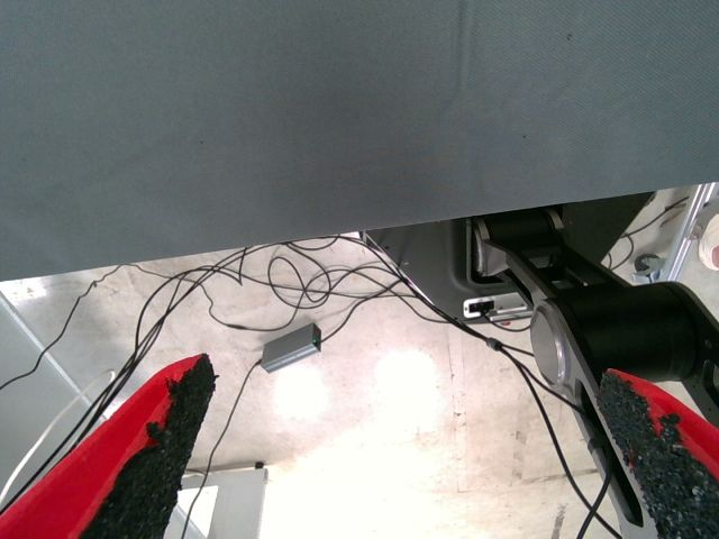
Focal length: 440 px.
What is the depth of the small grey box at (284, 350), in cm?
143.8
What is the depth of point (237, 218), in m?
0.231
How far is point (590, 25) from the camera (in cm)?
18.6
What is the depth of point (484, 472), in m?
2.050
